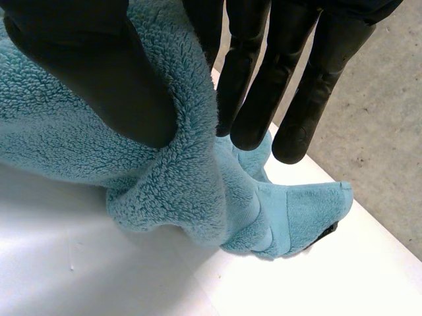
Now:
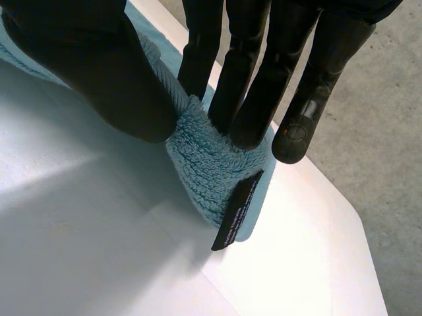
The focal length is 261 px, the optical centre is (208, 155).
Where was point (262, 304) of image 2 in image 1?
out of view
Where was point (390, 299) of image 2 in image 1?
out of view
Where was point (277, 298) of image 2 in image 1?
out of view
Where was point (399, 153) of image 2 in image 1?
out of view
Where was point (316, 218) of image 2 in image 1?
out of view
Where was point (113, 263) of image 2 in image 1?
out of view
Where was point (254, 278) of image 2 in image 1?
out of view
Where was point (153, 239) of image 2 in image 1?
out of view
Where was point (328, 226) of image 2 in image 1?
out of view
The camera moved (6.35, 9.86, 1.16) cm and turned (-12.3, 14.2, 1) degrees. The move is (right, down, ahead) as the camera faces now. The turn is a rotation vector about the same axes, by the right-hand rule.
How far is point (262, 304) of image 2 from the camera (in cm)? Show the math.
Same point in image 1: out of view, so can't triangulate
Depth by eye ≈ 20.3 cm
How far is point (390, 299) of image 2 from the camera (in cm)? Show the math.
Same point in image 1: out of view, so can't triangulate
Depth by eye ≈ 68.7 cm
